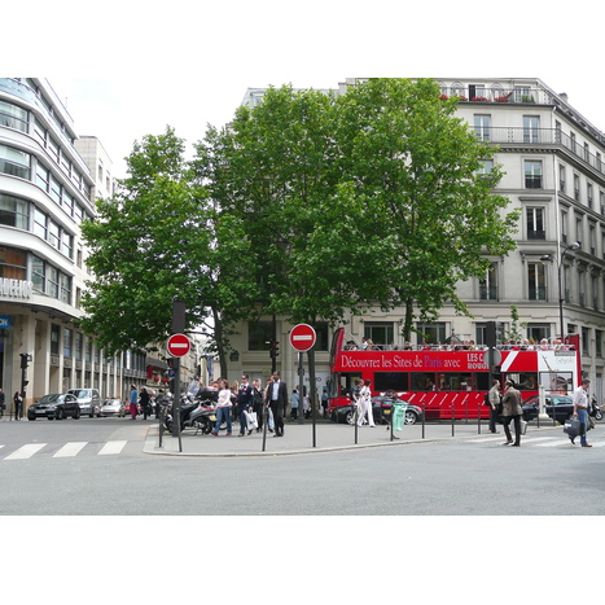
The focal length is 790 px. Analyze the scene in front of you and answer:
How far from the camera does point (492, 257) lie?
49.5 meters

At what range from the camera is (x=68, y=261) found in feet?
185

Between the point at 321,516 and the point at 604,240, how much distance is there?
54041 millimetres

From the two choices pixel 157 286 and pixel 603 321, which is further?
pixel 603 321

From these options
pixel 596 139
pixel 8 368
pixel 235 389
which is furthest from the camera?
pixel 596 139

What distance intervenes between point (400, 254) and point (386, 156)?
508cm

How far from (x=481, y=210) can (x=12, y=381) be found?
2918cm

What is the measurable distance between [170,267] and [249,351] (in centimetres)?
1190

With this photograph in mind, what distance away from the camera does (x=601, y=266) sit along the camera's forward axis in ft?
184

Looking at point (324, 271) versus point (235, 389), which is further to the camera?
point (324, 271)

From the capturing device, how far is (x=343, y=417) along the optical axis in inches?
1374

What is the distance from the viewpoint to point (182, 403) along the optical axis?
25.9 metres

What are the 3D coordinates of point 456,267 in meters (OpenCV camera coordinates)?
(8.28, -1.88, 42.10)

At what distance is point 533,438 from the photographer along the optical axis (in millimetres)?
24671

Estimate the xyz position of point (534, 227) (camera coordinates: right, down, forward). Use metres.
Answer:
(15.10, -4.89, 50.95)

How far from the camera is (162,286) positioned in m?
36.3

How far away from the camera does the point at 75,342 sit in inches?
2381

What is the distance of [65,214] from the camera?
56487 millimetres

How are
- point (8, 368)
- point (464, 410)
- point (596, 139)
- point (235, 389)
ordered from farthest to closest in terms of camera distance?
1. point (596, 139)
2. point (8, 368)
3. point (464, 410)
4. point (235, 389)

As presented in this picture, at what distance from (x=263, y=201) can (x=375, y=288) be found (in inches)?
313

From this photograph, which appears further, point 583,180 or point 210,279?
point 583,180

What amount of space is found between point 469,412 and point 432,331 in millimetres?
14178

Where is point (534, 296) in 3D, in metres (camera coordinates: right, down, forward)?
(14.70, -0.41, 49.65)
